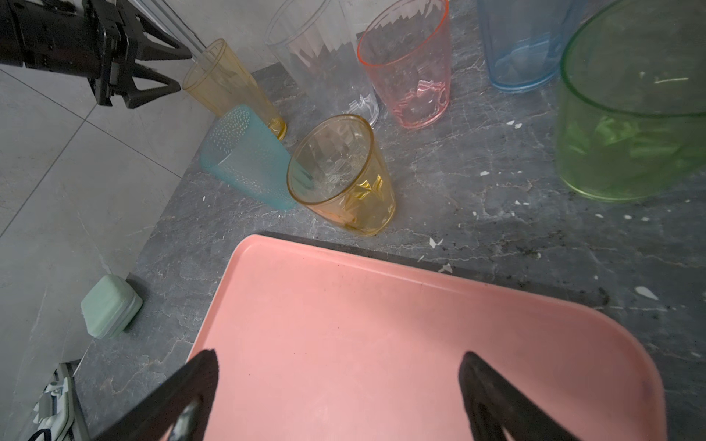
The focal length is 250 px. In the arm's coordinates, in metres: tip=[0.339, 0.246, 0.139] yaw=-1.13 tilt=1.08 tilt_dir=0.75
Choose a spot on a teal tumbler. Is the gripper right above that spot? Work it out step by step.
Teal tumbler: at (245, 156)
Spot straight below the gripper: (414, 369)
Gap right in the image ≈ -0.119 m
Gap up in the image ≈ 0.177 m
Image right, in the arm's axes = (cos(yaw), sin(yaw)) = (cos(-1.13), sin(-1.13)) = (0.427, -0.904)
Image up, in the arm's axes = (-sin(yaw), cos(yaw)) = (0.904, 0.427)
Move = gap right · image right + gap up · image up = -0.119 · (0.427, -0.904) + 0.177 · (0.904, 0.427) = (0.109, 0.183) m
Goal = tip + move = (0.339, 0.246) + (0.109, 0.183) = (0.448, 0.429) m
Length of the move = √(0.109² + 0.183²) = 0.213 m
Lined up (within 0.02 m)? 0.213 ≥ 0.02, so no
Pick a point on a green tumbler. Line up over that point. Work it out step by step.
Green tumbler: at (630, 114)
Spot straight below the gripper: (414, 369)
Gap right in the image ≈ 0.131 m
Gap up in the image ≈ 0.088 m
Image right, in the arm's axes = (cos(yaw), sin(yaw)) = (cos(-1.13), sin(-1.13)) = (0.427, -0.904)
Image up, in the arm's axes = (-sin(yaw), cos(yaw)) = (0.904, 0.427)
Move = gap right · image right + gap up · image up = 0.131 · (0.427, -0.904) + 0.088 · (0.904, 0.427) = (0.135, -0.081) m
Goal = tip + move = (0.339, 0.246) + (0.135, -0.081) = (0.474, 0.165) m
Length of the move = √(0.135² + (-0.081)²) = 0.157 m
Lined up before the move (within 0.02 m)? 0.157 ≥ 0.02, so no
